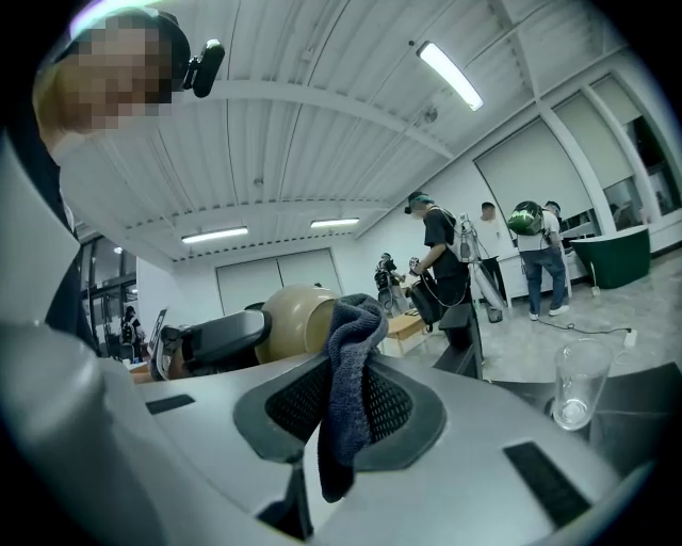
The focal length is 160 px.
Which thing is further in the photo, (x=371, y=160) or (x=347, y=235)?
(x=347, y=235)

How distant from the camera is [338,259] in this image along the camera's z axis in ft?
15.92

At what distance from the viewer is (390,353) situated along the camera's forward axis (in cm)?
205.3

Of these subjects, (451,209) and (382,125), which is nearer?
(382,125)

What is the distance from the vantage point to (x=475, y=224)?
2.36 m

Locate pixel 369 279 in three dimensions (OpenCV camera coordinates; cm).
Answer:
(87.5, 28.3, 519.8)

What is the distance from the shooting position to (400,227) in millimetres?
3787

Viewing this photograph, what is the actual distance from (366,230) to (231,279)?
403.1 cm

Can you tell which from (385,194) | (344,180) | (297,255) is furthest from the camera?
(297,255)

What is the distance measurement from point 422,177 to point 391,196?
2.982 ft

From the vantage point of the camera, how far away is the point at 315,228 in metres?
4.28

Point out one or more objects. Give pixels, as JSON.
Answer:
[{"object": "bowl", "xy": [298, 321]}, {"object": "cloth", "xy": [345, 373]}]

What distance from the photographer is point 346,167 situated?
7.666 feet

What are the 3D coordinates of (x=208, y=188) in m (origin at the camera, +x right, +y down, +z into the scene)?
(-1.848, -1.146, 1.689)

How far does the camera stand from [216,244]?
3.22 m

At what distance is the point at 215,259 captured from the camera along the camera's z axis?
11.623 ft

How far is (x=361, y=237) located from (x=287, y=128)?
12.614 ft

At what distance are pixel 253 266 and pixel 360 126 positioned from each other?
3.96 metres
